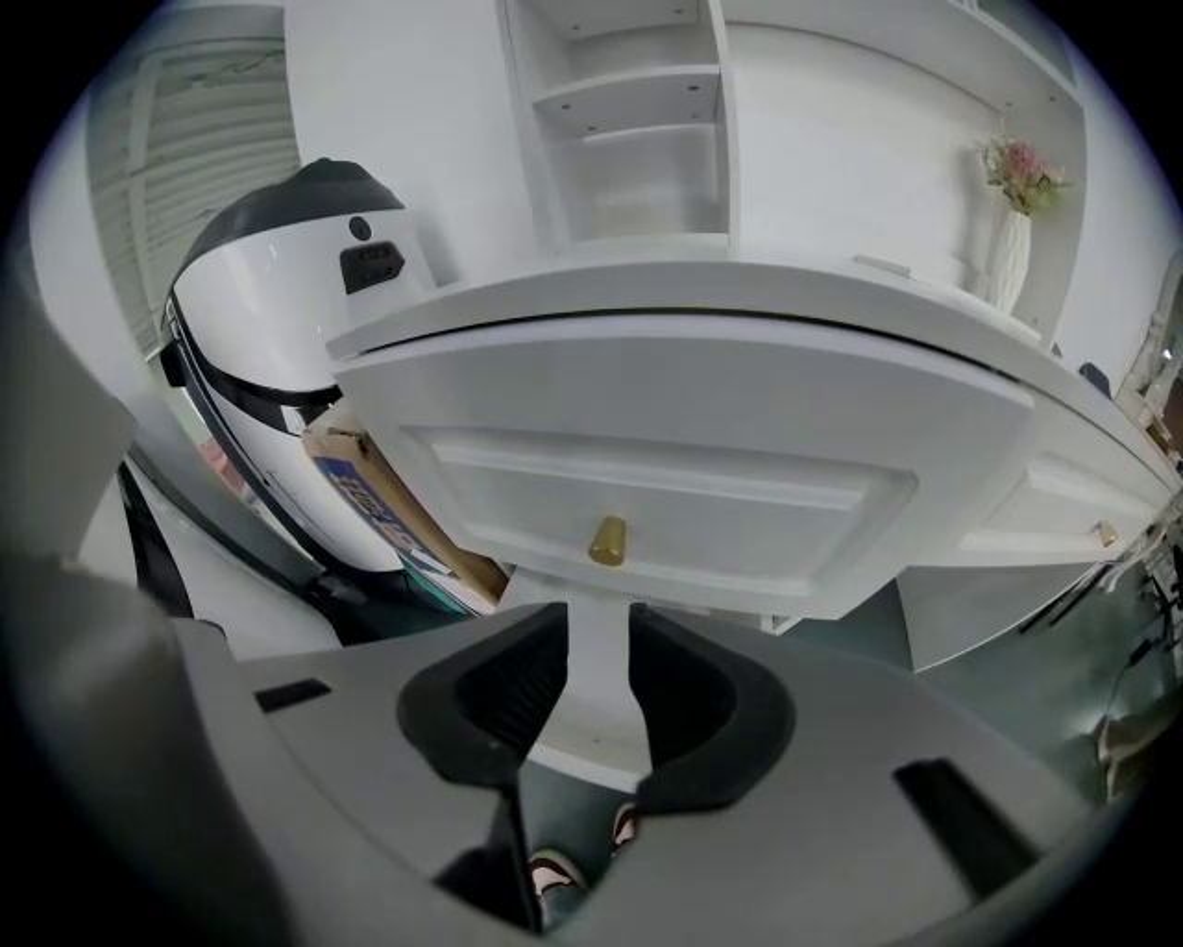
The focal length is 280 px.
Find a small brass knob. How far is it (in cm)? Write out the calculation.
Pixel: (607, 541)
Edges: (604, 565), (610, 516)
Span in the image = √((610 − 604)² + (565 − 516)²) = 49 px
Real span ≈ 2.7 cm
Depth = focal length × real span ÷ span in the image = 280 × 2.7 ÷ 49 = 15.4 cm
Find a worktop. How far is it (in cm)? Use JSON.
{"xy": [738, 306], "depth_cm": 7.4}
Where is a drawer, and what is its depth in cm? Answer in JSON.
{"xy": [629, 498], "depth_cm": 14.5}
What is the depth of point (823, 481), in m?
0.108
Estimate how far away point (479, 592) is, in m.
0.398
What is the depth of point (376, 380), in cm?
13.5
